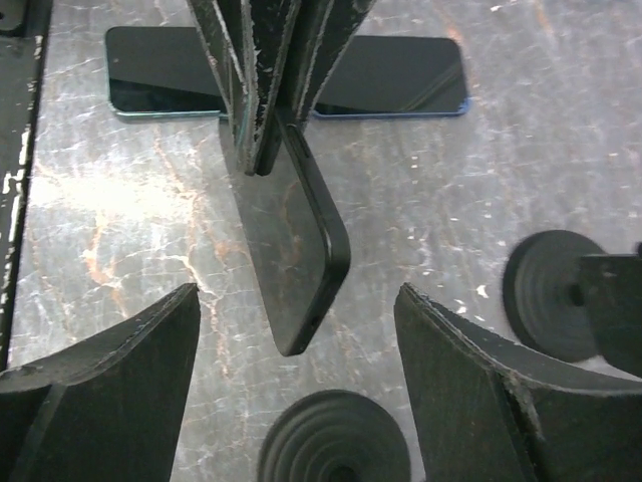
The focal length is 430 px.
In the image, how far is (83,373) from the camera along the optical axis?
0.07m

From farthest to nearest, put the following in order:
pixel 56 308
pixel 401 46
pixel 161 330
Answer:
pixel 401 46 > pixel 56 308 > pixel 161 330

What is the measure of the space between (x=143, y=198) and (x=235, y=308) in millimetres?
105

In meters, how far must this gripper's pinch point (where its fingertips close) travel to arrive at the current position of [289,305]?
0.008

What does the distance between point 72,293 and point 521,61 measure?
0.43m

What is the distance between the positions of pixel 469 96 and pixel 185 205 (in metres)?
0.27

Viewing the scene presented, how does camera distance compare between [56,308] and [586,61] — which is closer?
[56,308]

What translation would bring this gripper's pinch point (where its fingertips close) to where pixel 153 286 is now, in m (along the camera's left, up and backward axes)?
(0.111, -0.015, -0.155)

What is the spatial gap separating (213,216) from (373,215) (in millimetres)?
127

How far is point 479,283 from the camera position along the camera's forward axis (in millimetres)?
368

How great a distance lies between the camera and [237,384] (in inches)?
12.13

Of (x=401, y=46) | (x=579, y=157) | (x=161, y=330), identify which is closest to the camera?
(x=161, y=330)

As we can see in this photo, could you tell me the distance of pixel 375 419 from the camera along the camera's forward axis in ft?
1.04

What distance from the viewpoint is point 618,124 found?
43.0 centimetres

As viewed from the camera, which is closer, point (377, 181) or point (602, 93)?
point (377, 181)

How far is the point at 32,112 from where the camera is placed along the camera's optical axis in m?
0.30

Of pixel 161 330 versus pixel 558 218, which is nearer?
pixel 161 330

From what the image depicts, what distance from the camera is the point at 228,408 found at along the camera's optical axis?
0.30 m

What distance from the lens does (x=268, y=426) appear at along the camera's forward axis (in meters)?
0.31

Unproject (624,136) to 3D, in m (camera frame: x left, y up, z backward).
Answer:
(-0.293, 0.101, -0.430)

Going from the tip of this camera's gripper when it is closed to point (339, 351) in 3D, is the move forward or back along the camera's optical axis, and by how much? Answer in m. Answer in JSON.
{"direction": "forward", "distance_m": 0.181}

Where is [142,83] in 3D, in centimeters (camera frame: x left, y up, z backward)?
(13.3, 11.7, -31.6)

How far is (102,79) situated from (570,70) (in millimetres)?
420

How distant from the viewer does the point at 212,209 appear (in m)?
0.32

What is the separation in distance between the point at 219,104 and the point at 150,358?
270 mm

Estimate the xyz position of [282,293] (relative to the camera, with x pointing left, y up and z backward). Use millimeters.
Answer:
(14, -19, -160)

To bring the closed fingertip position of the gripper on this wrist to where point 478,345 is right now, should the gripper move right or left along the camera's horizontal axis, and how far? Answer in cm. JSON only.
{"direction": "right", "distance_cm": 4.1}
